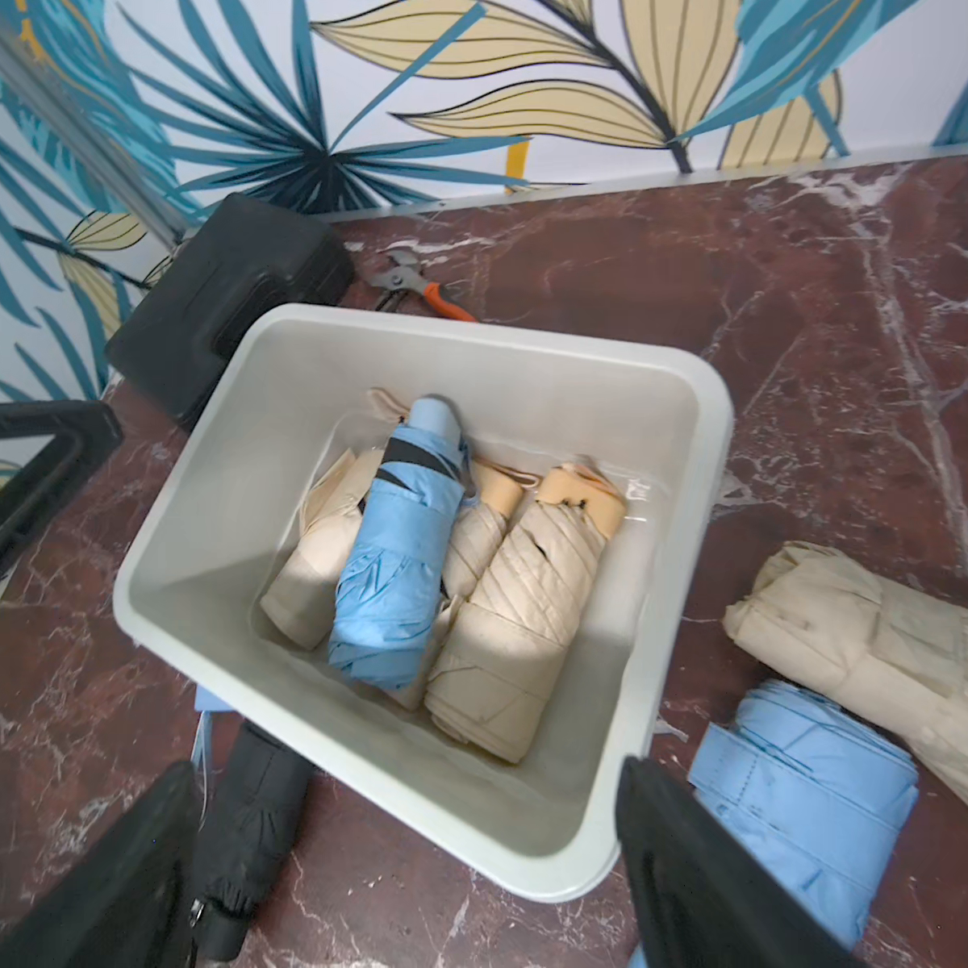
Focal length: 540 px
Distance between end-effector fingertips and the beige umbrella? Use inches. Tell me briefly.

About 10.6 inches straight-line.

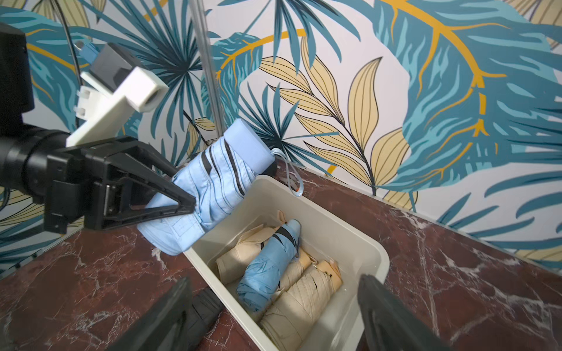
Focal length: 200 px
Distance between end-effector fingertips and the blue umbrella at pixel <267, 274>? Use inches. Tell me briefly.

About 10.6 inches straight-line.

